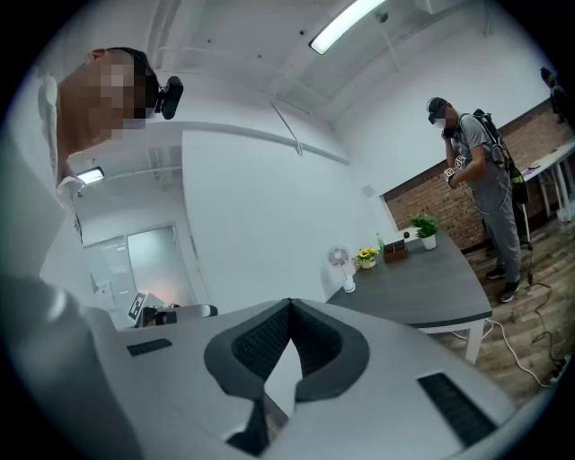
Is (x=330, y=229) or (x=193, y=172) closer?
(x=193, y=172)

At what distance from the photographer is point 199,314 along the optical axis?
18.7cm

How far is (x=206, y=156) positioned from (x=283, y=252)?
2.691 feet

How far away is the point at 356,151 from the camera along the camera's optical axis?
7.801 feet

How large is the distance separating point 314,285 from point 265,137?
1.38 m

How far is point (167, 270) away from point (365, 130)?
4.68 metres

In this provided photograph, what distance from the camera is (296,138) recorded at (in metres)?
1.41

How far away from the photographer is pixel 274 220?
0.90 m

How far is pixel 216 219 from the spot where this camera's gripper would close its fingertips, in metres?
0.70

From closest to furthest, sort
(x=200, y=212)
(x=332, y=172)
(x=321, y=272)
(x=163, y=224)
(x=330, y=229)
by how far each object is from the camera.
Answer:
(x=200, y=212) < (x=321, y=272) < (x=330, y=229) < (x=332, y=172) < (x=163, y=224)

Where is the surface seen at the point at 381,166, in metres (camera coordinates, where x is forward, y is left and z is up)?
(2.111, -1.789, 1.225)

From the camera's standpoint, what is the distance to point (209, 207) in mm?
690

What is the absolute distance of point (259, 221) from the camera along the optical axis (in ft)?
2.72

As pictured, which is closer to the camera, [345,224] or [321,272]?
[321,272]

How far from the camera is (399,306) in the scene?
488mm

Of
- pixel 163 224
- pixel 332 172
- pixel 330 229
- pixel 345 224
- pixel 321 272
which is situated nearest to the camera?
pixel 321 272

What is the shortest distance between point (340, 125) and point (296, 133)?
72.00 inches

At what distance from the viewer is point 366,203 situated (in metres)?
2.10

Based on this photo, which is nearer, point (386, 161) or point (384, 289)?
point (384, 289)

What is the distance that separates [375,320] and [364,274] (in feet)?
4.02

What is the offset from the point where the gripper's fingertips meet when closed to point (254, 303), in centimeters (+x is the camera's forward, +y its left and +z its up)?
(53.5, 14.8, -30.6)

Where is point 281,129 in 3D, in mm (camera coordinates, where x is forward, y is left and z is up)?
(1321, 41, 1143)

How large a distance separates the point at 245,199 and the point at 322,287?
31.54 inches

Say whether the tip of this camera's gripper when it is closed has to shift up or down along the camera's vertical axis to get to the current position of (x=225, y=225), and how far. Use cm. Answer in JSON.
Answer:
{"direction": "up", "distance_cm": 8.7}

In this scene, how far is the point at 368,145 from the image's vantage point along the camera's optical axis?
7.088ft

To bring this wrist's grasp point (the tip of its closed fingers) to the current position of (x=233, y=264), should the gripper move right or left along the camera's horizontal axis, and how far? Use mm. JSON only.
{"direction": "left", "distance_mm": 256}

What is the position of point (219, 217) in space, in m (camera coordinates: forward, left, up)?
(0.701, 0.357, 0.079)
